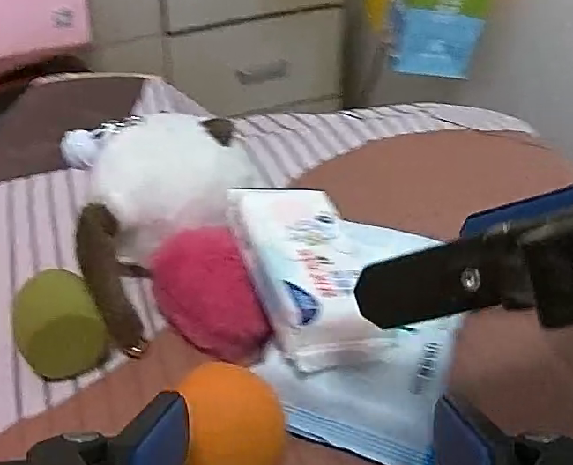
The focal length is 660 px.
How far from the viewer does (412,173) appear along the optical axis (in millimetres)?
392

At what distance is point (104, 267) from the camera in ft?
0.842

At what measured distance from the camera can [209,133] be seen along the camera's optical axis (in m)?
0.306

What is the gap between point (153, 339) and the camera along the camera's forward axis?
0.277 m

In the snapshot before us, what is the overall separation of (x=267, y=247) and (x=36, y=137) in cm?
31.9

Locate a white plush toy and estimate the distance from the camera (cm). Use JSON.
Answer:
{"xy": [166, 176], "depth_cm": 28.2}

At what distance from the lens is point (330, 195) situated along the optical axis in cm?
37.0

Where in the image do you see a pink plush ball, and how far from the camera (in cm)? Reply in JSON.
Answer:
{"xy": [210, 301], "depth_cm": 25.7}

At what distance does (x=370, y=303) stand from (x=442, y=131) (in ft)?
0.948

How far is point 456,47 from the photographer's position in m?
0.797

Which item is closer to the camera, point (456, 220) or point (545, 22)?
point (456, 220)

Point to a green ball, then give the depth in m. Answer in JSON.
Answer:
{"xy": [57, 326], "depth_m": 0.239}

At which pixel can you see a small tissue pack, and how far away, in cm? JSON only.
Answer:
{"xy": [311, 273], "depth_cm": 23.9}

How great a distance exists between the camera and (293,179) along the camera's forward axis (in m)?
0.382

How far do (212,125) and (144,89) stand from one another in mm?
268

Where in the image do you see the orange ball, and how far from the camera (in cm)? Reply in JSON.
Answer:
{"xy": [229, 438], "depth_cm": 20.4}

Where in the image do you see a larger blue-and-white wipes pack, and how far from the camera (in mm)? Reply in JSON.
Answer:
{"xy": [377, 405], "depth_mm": 226}

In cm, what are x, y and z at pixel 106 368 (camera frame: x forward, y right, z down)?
(26.1, -7.5, 5.6)

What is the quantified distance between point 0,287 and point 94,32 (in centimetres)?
79.6

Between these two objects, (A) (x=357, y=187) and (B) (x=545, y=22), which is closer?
(A) (x=357, y=187)

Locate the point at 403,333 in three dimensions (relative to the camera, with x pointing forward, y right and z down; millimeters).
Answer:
(252, 45, 39)

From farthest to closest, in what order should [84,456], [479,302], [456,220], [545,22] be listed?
1. [545,22]
2. [456,220]
3. [479,302]
4. [84,456]

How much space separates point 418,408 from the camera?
0.734 ft
